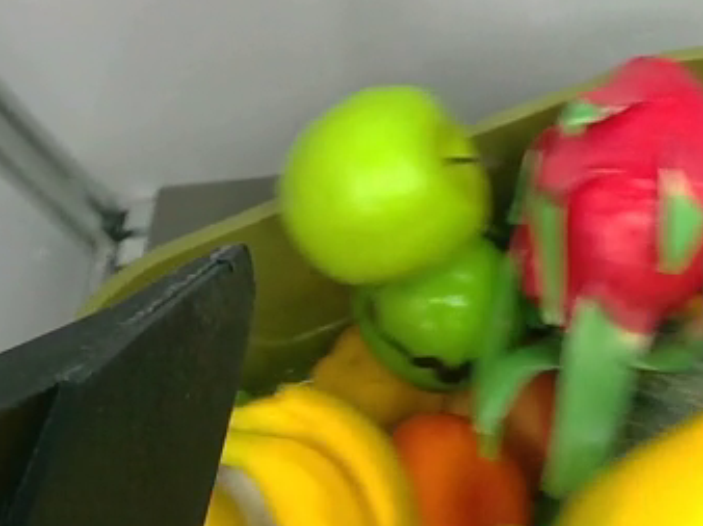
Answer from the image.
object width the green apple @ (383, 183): 8.7 centimetres
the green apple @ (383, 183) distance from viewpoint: 31.9 centimetres
